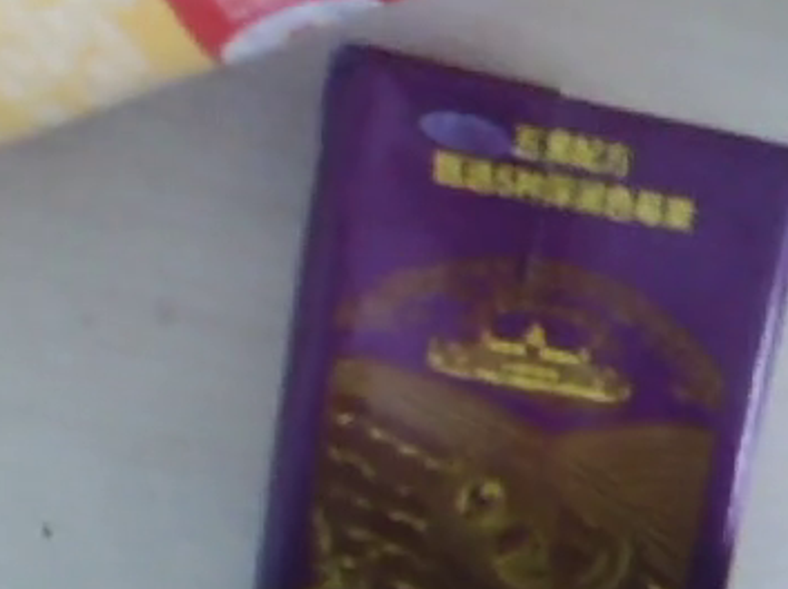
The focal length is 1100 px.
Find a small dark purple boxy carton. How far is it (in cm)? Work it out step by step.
Location: (548, 273)
Edge pixels: (281, 467), (728, 563)
Size in pixels = √((728 − 281)² + (563 − 467)²) = 457 px
Actual size ≈ 4.6 cm
Distance from the camera = focal length × actual size / size in pixels = 1100 × 4.6 / 457 = 11.1 cm
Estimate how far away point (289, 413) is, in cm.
10.8
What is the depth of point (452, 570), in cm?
11.1
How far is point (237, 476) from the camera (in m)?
0.14
